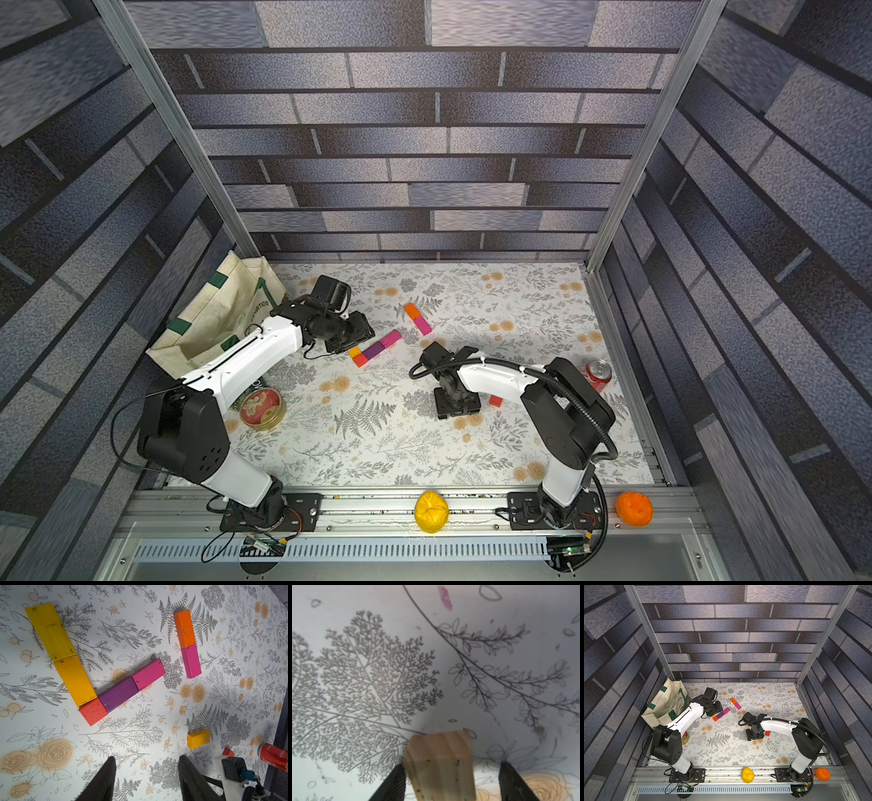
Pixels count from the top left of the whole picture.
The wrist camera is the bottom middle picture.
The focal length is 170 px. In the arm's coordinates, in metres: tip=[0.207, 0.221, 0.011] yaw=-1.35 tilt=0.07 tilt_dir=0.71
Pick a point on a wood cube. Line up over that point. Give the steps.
Wood cube: pixel (438, 754)
Going straight down, the gripper lands at: (451, 773)
Gap right in the picture: about -0.006 m
Gap up in the picture: about 0.021 m
Picture right, in the arm's axes = (cos(yaw), sin(yaw)) = (cos(-1.35), sin(-1.35)) = (0.219, -0.976)
Picture up, in the arm's axes = (-sin(yaw), cos(yaw)) = (0.976, 0.219)
Move = gap right * picture right + gap up * picture up = -0.006 * (0.219, -0.976) + 0.021 * (0.976, 0.219) = (0.019, 0.010) m
Goal = tip + move = (0.207, 0.221) + (0.019, 0.010) = (0.226, 0.231) m
Length of the move = sqrt(0.019^2 + 0.010^2) = 0.021 m
Lined up to begin with (within 0.02 m)? 0.021 >= 0.02, so no
